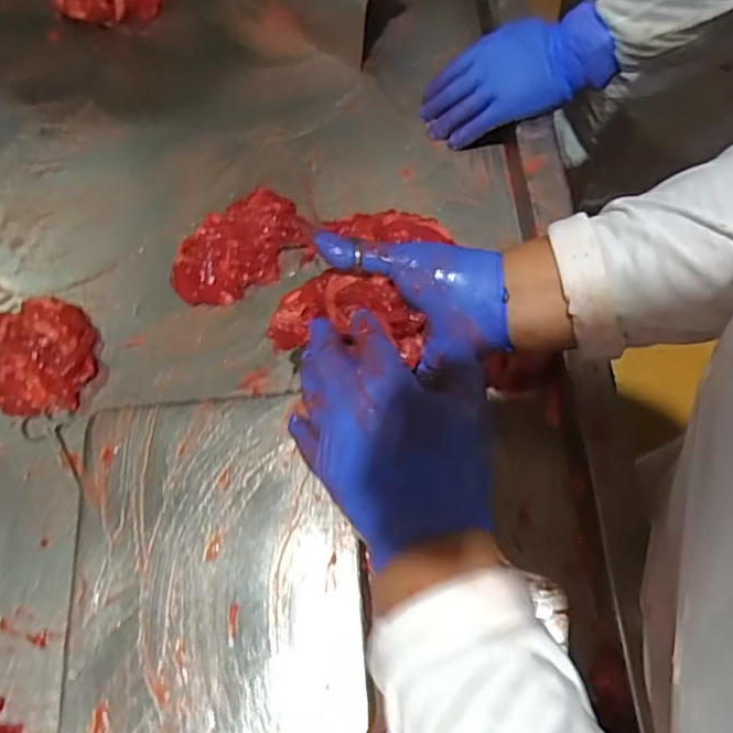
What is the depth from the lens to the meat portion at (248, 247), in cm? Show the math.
Opposite edges: (172, 286), (301, 215)
Physical span across the view: about 14.1 cm
Span in the image = sqrt((301 - 172)^2 + (286 - 215)^2) = 147 px
Focal length: about 620 px
Distance = focal length * physical span / span in the image = 620 * 14.1 / 147 = 59.5 cm
